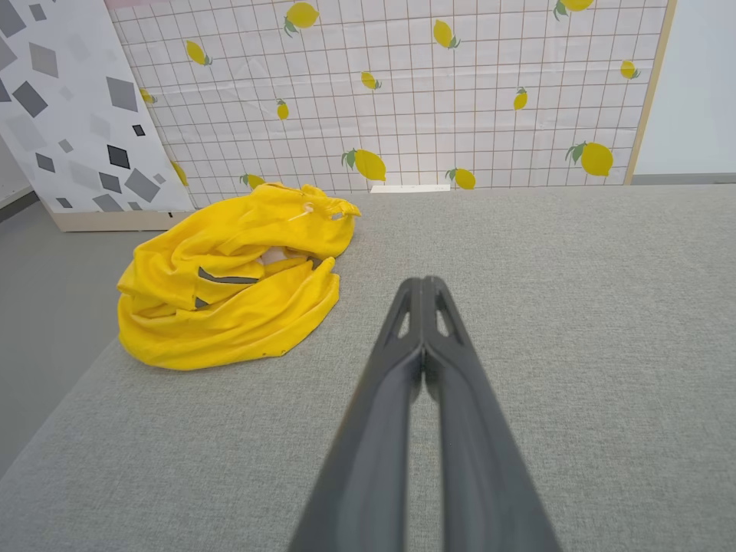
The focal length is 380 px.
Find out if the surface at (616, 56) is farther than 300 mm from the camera yes
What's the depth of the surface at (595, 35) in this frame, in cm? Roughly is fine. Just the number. 72
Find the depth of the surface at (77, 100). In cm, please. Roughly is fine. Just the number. 104
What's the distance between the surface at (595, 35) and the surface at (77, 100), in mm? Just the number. 1310
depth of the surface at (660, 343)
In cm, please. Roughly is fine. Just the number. 24
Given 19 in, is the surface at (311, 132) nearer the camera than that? no
